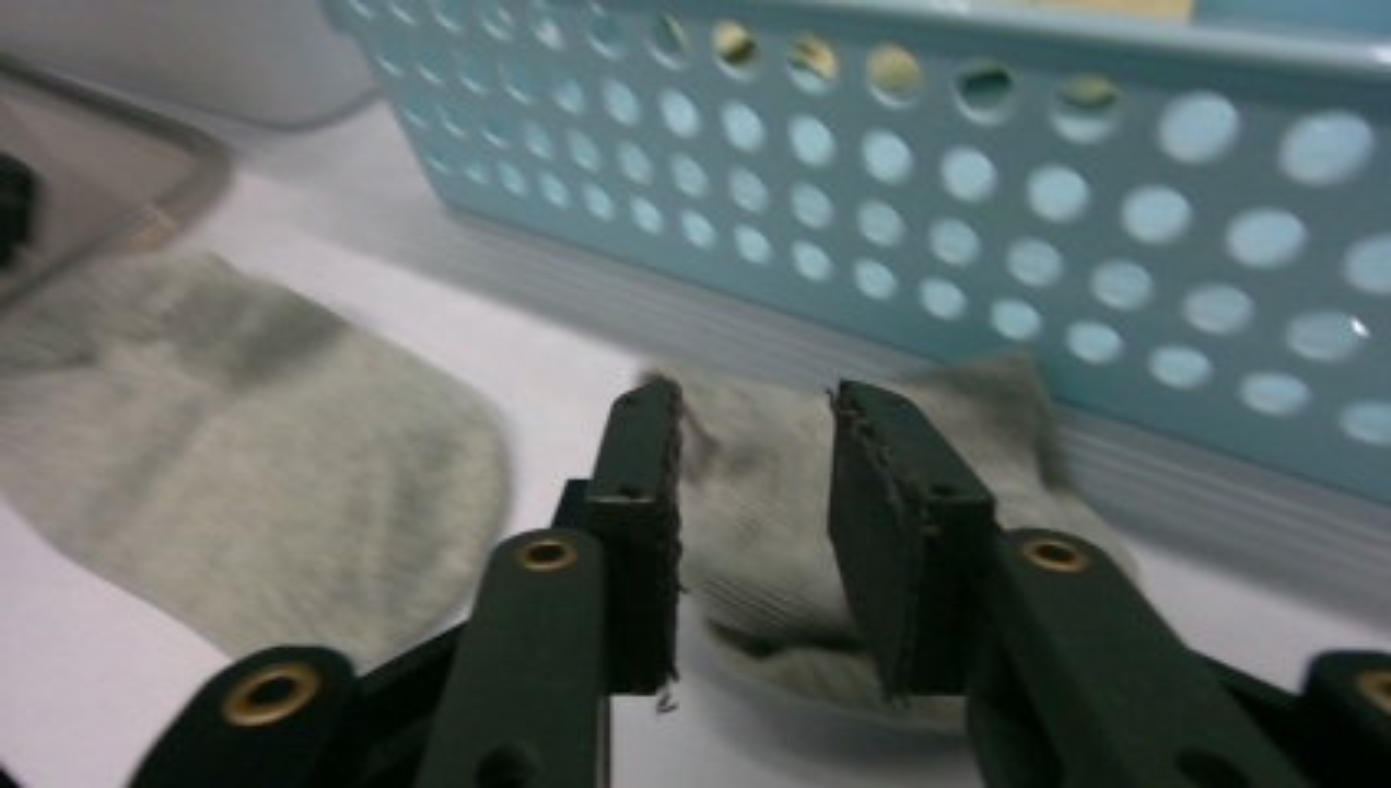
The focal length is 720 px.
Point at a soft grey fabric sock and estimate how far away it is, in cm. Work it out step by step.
Pixel: (247, 461)
Edges: (154, 602), (315, 308)
Size in the image = sqrt((315 - 154)^2 + (602 - 308)^2) = 335 px
True size ≈ 7.9 cm
Distance from the camera = focal length * true size / size in the image = 720 * 7.9 / 335 = 17.0 cm
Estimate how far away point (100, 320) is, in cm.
19.8
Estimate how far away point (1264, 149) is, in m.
0.10
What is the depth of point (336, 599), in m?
0.15
